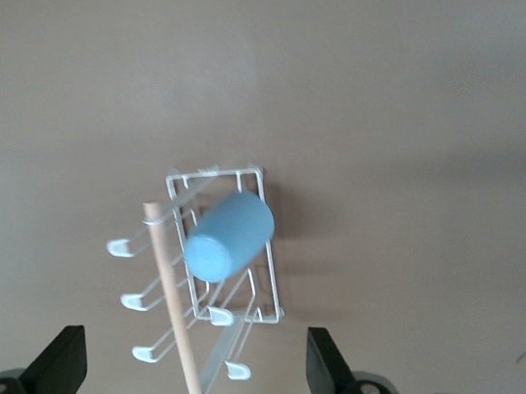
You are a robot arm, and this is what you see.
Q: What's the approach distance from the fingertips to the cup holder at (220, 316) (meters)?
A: Roughly 0.218 m.
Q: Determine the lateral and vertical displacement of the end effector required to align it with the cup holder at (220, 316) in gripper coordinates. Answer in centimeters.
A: Right: 1.1 cm, down: 6.9 cm.
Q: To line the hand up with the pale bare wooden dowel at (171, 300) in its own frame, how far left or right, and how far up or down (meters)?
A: Left: 0.038 m, down: 0.050 m.
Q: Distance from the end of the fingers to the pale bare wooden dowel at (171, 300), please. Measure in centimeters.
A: Roughly 21.9 cm.
